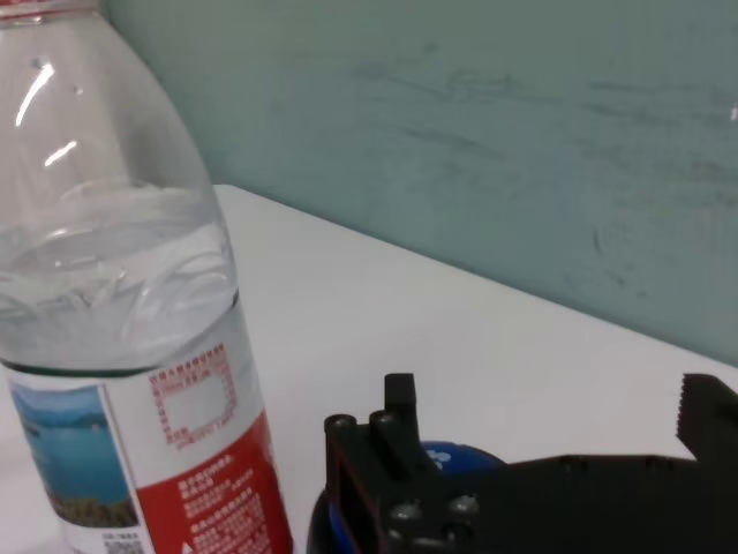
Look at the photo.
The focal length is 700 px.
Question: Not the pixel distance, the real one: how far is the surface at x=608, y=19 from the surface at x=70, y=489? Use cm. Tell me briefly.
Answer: As the crow flies, the surface at x=608, y=19 to the surface at x=70, y=489 is 33.0cm.

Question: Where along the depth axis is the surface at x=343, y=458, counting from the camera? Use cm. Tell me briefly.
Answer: The camera is separated from the surface at x=343, y=458 by 13.8cm.

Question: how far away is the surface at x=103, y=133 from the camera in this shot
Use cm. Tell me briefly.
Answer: The distance between the lens and the surface at x=103, y=133 is 16.3cm.

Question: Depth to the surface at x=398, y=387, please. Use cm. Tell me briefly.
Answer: The camera is separated from the surface at x=398, y=387 by 16.2cm.

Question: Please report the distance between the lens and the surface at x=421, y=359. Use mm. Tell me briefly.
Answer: From where the picture was taken, the surface at x=421, y=359 is about 411mm away.

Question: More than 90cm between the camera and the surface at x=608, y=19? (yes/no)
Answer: No

